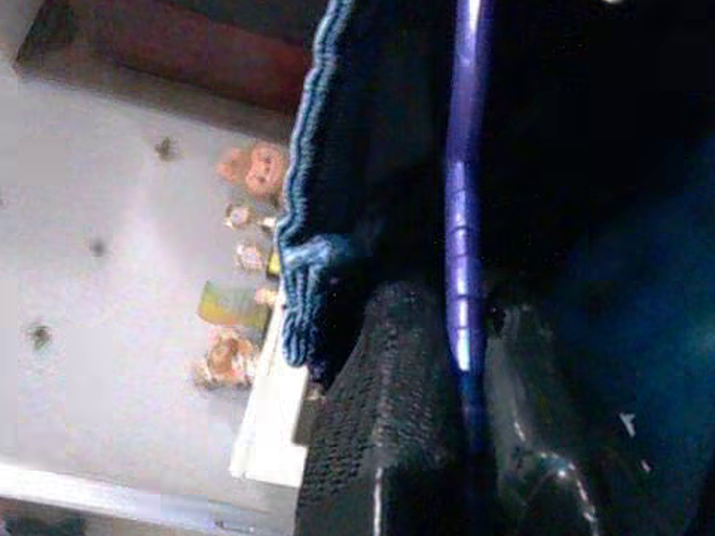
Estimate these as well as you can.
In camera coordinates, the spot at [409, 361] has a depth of 68 mm.
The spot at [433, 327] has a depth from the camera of 76 mm.
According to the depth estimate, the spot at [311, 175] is 84 mm from the camera.
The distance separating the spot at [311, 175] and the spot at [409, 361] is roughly 31 mm.
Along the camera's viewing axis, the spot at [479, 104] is 88 mm out.
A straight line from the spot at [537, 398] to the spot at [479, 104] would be 46 mm long.
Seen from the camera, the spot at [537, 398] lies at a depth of 64 mm.
